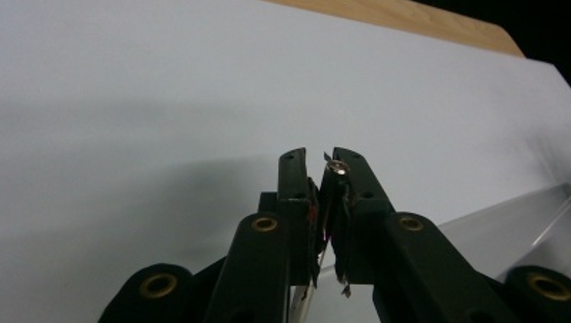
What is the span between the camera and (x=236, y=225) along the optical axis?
0.128 metres

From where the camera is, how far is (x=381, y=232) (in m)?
0.074

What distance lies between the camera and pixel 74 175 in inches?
4.32

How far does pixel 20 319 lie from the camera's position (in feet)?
0.286

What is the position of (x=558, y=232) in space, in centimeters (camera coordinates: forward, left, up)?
(24.8, -22.4, -5.8)

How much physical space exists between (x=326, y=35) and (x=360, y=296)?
0.175 meters

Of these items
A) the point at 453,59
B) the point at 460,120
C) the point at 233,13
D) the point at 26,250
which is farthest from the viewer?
the point at 453,59

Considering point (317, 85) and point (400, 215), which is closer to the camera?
point (400, 215)

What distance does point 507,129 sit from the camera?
0.292 m

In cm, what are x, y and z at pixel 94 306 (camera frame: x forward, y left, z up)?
(9.5, 5.9, -4.5)

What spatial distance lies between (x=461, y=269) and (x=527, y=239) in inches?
8.76

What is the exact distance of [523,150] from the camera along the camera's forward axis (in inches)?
11.29

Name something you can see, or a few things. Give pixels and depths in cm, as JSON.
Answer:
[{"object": "pin", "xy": [337, 166], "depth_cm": 9.3}]

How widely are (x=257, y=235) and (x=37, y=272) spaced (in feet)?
0.246

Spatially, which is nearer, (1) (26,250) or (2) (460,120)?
(1) (26,250)

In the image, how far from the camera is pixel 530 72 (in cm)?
41.0

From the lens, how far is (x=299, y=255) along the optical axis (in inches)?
3.15

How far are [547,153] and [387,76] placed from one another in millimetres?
212
